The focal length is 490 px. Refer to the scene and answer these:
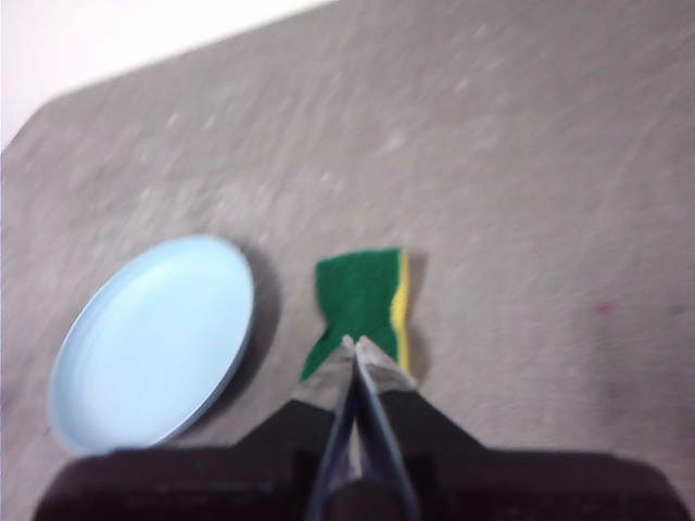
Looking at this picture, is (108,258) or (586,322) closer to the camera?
(586,322)

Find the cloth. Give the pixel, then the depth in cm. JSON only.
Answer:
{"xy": [363, 308], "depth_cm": 32.3}

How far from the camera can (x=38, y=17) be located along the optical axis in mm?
807

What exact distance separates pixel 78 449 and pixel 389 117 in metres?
0.390

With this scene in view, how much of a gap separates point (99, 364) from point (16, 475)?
110mm

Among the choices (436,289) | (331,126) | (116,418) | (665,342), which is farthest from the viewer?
(331,126)

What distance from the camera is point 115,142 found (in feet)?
2.311

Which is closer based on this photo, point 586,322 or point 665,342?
point 665,342

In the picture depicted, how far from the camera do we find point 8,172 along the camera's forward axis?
813mm

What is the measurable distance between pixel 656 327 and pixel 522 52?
0.293 metres

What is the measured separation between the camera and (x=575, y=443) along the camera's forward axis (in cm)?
26.0

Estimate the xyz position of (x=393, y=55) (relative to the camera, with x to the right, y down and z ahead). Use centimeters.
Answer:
(4.1, -22.5, 54.3)

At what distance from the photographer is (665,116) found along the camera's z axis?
352 mm

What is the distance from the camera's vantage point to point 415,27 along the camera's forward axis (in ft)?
1.834

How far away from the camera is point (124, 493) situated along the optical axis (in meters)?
0.052

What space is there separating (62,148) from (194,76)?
0.815 ft

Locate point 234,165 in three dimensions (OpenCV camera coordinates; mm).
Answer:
(-136, -105, 547)

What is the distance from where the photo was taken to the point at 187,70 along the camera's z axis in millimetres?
755
